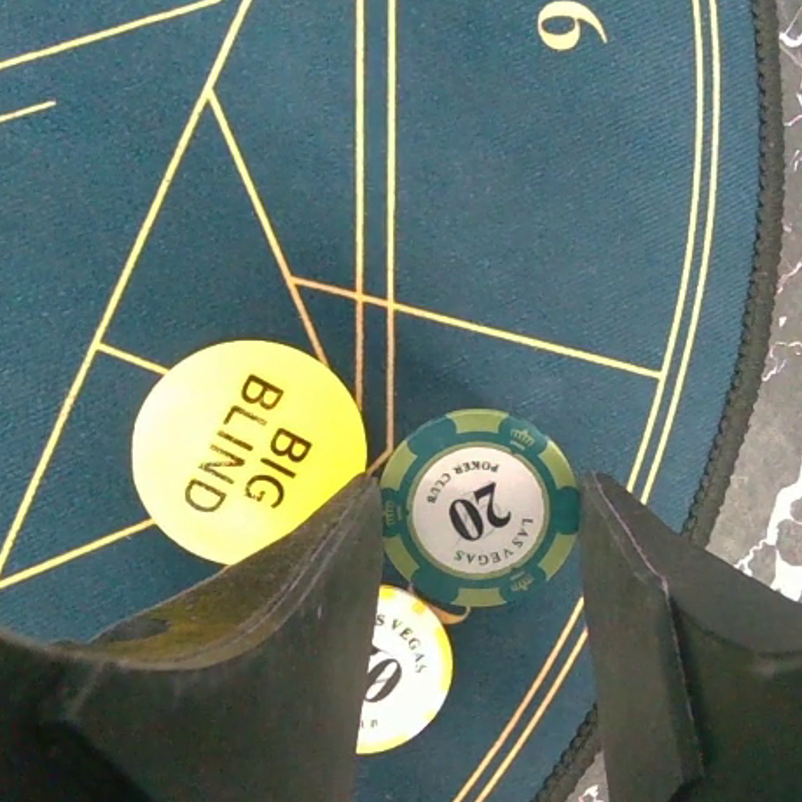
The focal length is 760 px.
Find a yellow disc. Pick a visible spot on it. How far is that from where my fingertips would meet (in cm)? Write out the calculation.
Where the fingertips would meet: at (482, 487), depth ≈ 14.9 cm
Yellow disc: at (252, 435), depth ≈ 16.6 cm
Forward = object depth - fingertip depth = 16.6 - 14.9 = 1.7 cm
Right of the fingertips ≈ -5.1 cm
Down from the fingertips ≈ -0.9 cm
Distance = sqrt(forward^2 + right^2 + down^2) = sqrt(1.7^2 + (-5.1)^2 + (-0.9)^2) = 5.5 cm
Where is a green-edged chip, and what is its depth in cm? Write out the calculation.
Pixel: (477, 474)
Edges: (474, 409), (488, 606)
Apparent size = sqrt((488 - 474)^2 + (606 - 409)^2) = 197 px
True size ≈ 4.1 cm
Distance = focal length * true size / apparent size = 760 * 4.1 / 197 = 15.8 cm
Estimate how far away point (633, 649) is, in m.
0.094
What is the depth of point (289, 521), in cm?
16.9
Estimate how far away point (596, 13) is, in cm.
18.3
